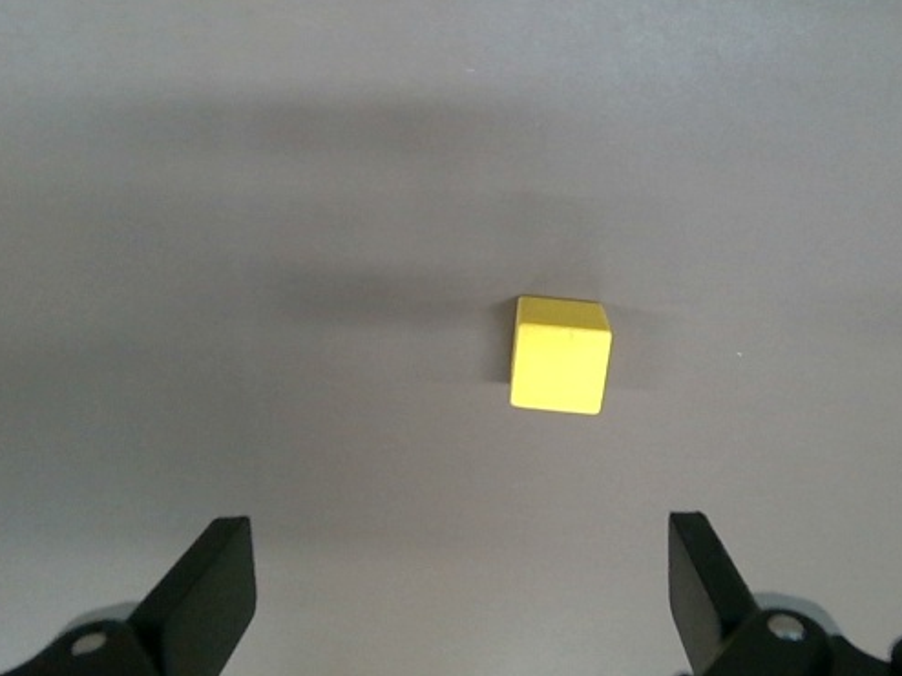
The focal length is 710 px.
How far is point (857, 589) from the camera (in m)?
0.469
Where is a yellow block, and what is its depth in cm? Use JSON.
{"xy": [563, 335], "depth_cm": 37.2}
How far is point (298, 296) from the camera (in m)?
0.417
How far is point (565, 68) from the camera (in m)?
0.379
